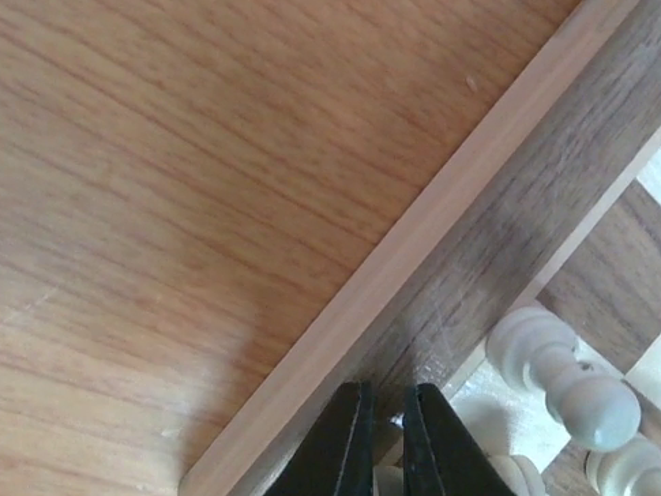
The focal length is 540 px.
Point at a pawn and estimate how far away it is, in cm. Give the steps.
Position in the image: (532, 344)
Endpoints: (502, 319), (625, 442)
Apparent size = sqrt((625 - 502)**2 + (442 - 319)**2) = 174 px
True size ~ 2.8 cm
Depth = focal length * true size / apparent size = 540 * 2.8 / 174 = 8.7 cm
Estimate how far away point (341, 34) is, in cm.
10.5
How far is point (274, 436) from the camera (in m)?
0.097
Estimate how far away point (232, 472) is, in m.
0.101
